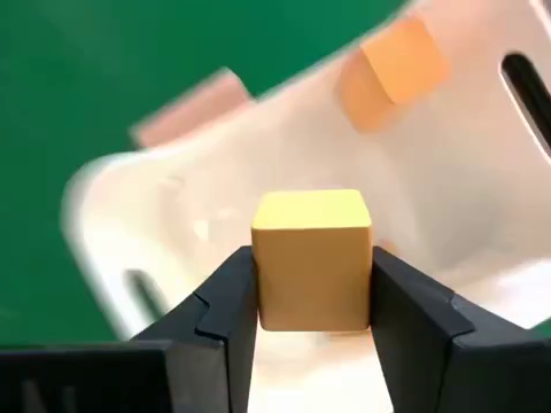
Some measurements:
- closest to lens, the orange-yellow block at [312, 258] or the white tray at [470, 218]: The orange-yellow block
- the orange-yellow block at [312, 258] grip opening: 2.8 cm
